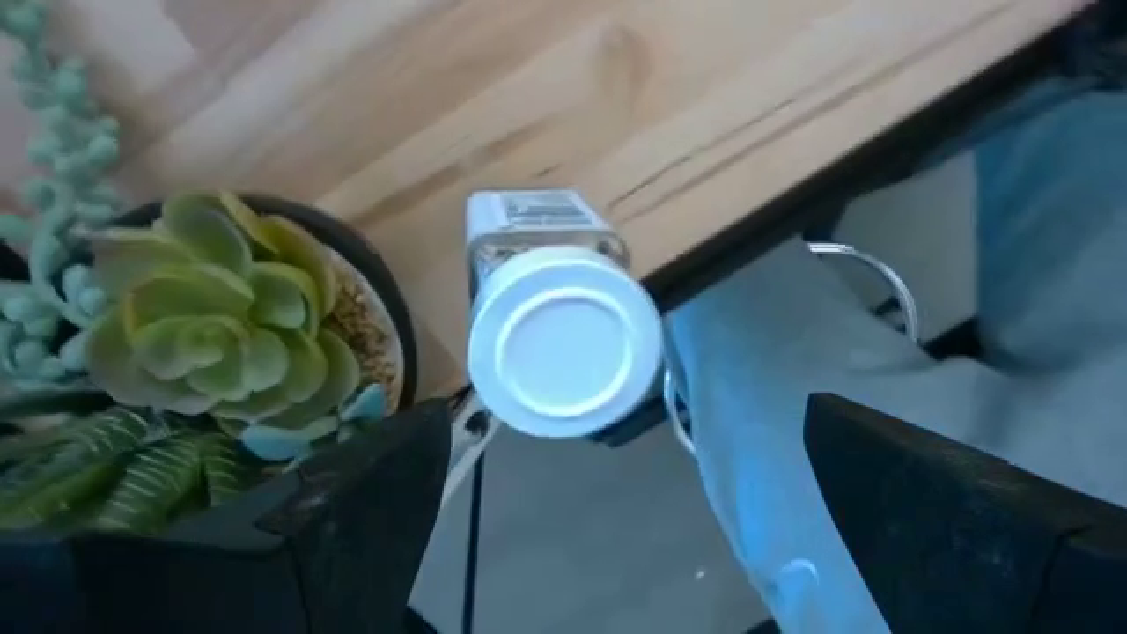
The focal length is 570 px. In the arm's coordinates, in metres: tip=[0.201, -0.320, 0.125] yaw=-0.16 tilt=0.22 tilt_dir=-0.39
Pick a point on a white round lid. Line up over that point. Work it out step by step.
White round lid: at (566, 331)
Spot straight below the gripper: (591, 369)
Offset right in the picture ≈ -0.006 m
Offset up in the picture ≈ 0.009 m
Picture right, in the arm's axes = (cos(yaw), sin(yaw)) = (cos(-0.16), sin(-0.16)) = (0.987, -0.159)
Picture up, in the arm's axes = (-sin(yaw), cos(yaw)) = (0.159, 0.987)
Move = offset right · picture right + offset up · picture up = -0.006 · (0.987, -0.159) + 0.009 · (0.159, 0.987) = (-0.004, 0.010) m
New position = tip + move = (0.201, -0.320) + (-0.004, 0.010) = (0.197, -0.310) m
Distance to move = √((-0.004)² + 0.010²) = 0.011 m
Lined up to begin with (within 0.02 m)? 0.011 < 0.02, so yes
